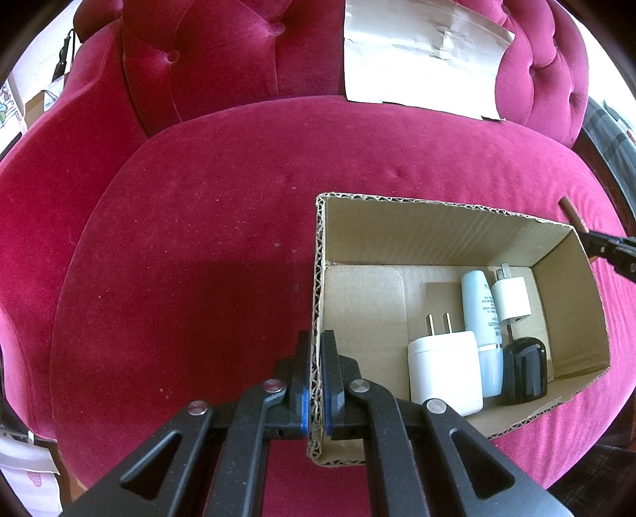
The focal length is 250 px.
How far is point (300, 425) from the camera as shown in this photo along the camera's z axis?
6.5cm

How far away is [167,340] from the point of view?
19.3cm

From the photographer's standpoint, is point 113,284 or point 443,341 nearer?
point 443,341

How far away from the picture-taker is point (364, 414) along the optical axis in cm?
6.7

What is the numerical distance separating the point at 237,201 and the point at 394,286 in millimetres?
198

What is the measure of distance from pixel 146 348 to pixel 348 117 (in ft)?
1.44

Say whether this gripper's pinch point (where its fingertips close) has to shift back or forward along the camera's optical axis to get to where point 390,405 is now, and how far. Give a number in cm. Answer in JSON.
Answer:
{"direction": "back", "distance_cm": 6.6}

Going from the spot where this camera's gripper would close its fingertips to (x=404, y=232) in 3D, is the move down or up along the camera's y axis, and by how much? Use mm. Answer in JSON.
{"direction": "up", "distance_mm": 63}

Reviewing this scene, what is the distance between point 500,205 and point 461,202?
0.234ft

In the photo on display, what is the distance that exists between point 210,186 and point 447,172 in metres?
0.32

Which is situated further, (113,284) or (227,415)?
(113,284)

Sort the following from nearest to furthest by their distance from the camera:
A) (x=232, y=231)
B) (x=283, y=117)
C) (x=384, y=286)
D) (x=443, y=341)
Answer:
(x=443, y=341) → (x=384, y=286) → (x=232, y=231) → (x=283, y=117)

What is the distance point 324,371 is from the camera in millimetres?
85

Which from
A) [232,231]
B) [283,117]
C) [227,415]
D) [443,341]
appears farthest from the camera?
[283,117]

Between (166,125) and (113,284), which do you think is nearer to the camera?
(113,284)

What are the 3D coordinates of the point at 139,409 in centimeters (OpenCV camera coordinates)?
(-16.3, 12.9, 16.1)

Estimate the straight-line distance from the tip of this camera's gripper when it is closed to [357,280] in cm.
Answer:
7.1

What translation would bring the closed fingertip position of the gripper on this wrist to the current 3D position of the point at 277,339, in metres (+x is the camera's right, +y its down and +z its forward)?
(-0.027, 0.018, 0.061)

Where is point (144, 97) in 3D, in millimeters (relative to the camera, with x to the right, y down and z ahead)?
(-367, -387, 328)

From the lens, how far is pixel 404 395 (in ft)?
0.47

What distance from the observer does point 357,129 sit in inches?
12.92

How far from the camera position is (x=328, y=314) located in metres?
0.17

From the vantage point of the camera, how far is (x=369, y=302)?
0.17 meters

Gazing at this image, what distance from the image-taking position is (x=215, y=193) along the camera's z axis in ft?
0.91

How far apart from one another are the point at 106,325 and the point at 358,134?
426mm

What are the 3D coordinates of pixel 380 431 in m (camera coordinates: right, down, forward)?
(0.019, 0.043, 0.055)

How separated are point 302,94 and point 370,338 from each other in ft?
1.67
